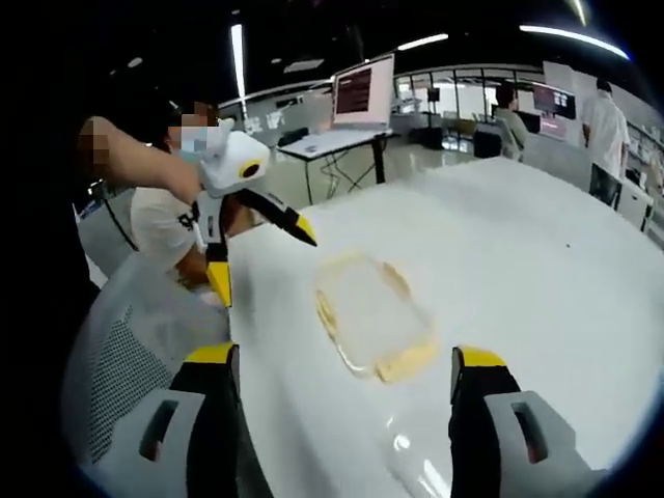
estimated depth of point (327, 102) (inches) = 158.9
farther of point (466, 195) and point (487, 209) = point (466, 195)
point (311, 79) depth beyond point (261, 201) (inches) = 134.0
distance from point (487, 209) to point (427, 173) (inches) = 11.3
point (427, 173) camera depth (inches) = 25.7
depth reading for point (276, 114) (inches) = 154.5
